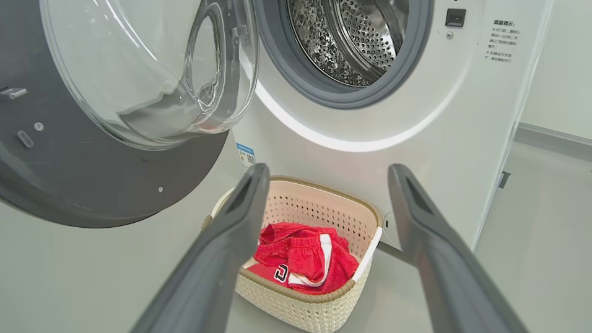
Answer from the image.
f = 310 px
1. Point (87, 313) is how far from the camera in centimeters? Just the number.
55.3
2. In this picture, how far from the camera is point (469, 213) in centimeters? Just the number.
43.7
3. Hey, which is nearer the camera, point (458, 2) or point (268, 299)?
point (458, 2)
